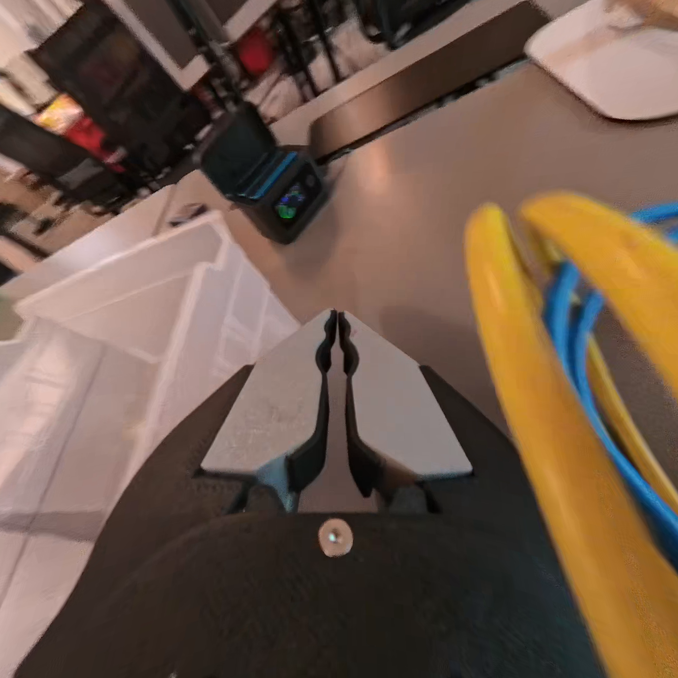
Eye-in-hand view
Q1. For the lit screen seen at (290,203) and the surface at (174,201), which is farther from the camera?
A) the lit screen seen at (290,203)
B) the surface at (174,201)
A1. B

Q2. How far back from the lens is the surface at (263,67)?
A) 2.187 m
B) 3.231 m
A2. B

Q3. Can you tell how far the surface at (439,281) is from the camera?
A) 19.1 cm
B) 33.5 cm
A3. A

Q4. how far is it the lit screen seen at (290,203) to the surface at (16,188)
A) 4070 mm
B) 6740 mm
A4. B

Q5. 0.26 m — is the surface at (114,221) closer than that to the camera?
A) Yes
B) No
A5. B

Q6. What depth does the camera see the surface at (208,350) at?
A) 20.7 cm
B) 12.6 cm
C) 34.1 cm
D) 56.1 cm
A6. B

